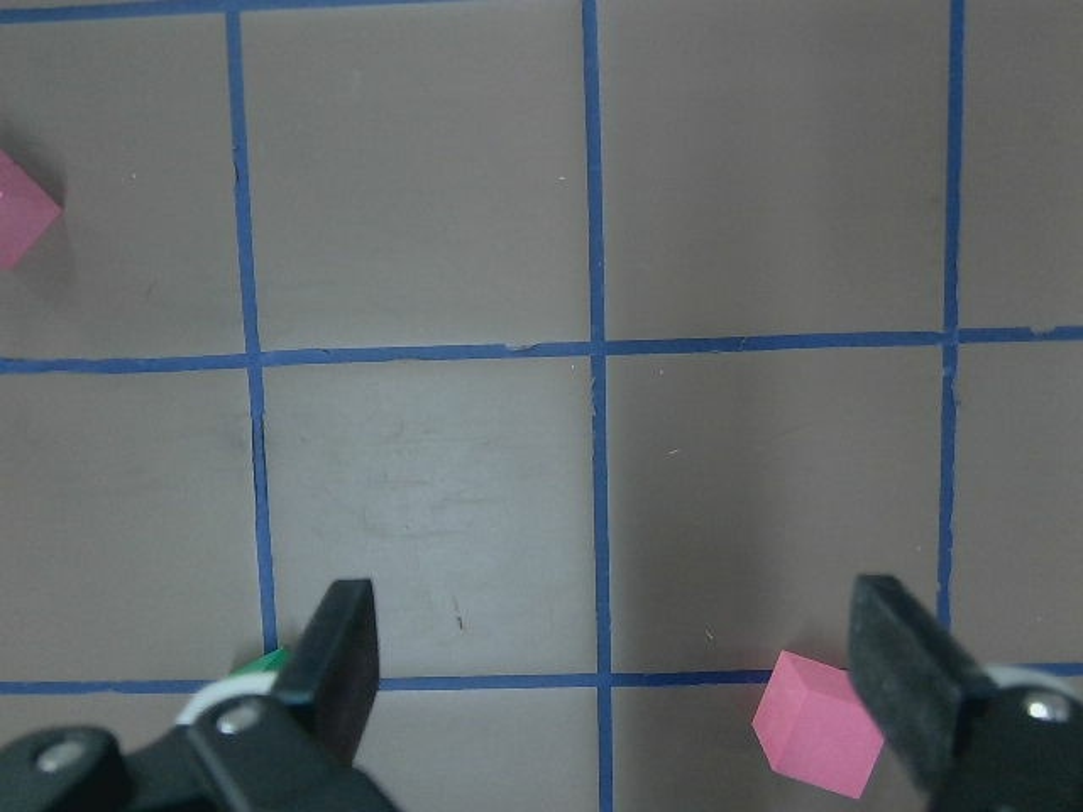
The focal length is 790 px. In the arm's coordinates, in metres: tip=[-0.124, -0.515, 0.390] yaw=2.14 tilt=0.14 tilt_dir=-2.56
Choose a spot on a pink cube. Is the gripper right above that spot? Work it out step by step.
Pink cube: at (821, 724)
Going straight down, the gripper lands at: (586, 419)
Offset right in the image ≈ 0.146 m
Offset up in the image ≈ -0.191 m
Image right, in the arm's axes = (cos(yaw), sin(yaw)) = (cos(2.14), sin(2.14)) = (-0.539, 0.842)
Image up, in the arm's axes = (-sin(yaw), cos(yaw)) = (-0.842, -0.539)
Move = offset right × image right + offset up × image up = 0.146 × (-0.539, 0.842) + (-0.191) × (-0.842, -0.539) = (0.082, 0.226) m
New position = tip + move = (-0.124, -0.515) + (0.082, 0.226) = (-0.042, -0.289) m
Length of the move = √(0.082² + 0.226²) = 0.240 m
Lined up (within 0.02 m)? 0.240 ≥ 0.02, so no
